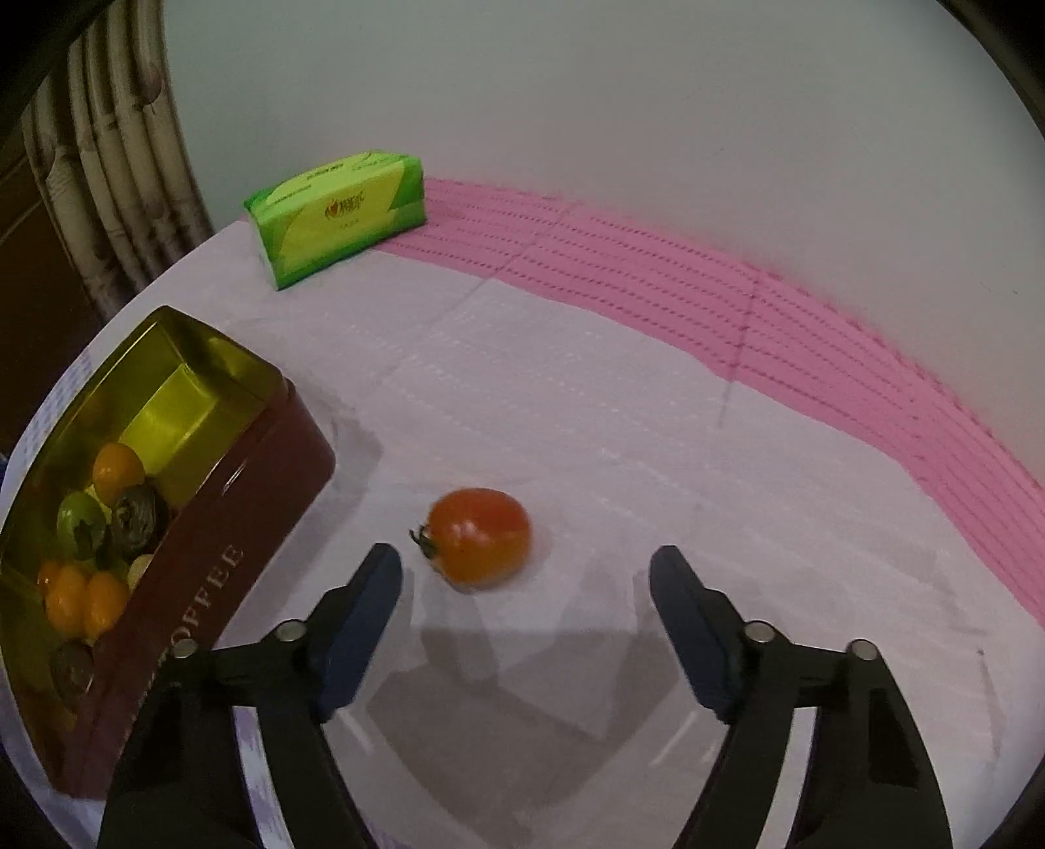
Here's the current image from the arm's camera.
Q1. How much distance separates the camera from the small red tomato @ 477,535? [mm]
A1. 118 millimeters.

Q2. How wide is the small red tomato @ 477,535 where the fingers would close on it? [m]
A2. I'd say 0.033 meters.

